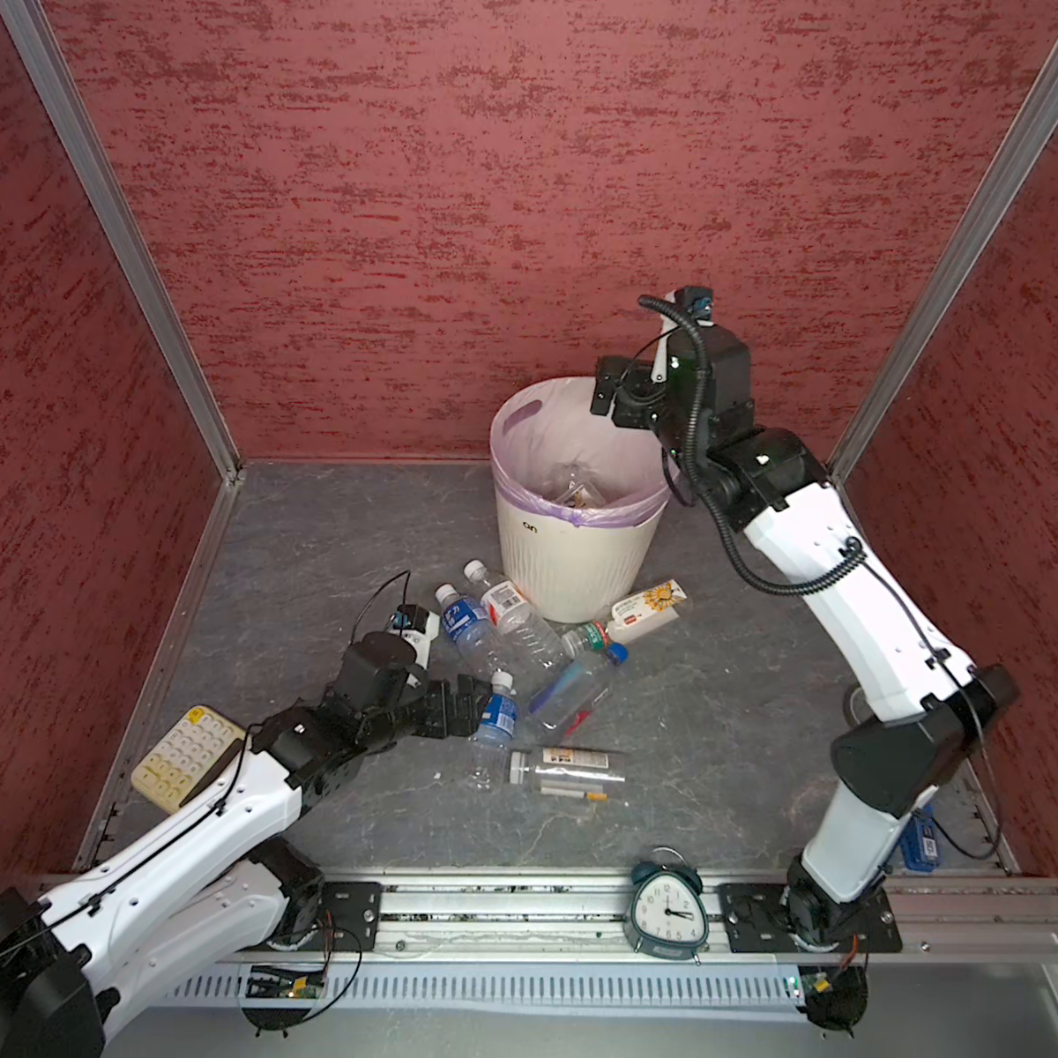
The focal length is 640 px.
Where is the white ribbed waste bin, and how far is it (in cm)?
(583, 575), 90.2 cm
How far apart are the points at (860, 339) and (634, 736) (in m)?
0.744
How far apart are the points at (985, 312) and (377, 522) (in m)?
0.989
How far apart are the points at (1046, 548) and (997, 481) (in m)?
0.120
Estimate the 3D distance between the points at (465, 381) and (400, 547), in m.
0.314
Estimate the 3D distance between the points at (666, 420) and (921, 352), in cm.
70.1
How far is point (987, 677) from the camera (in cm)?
45.5
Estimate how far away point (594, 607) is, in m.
0.983
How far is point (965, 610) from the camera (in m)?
0.929
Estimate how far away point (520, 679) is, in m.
0.959
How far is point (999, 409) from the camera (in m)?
0.874
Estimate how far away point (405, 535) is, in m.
1.134
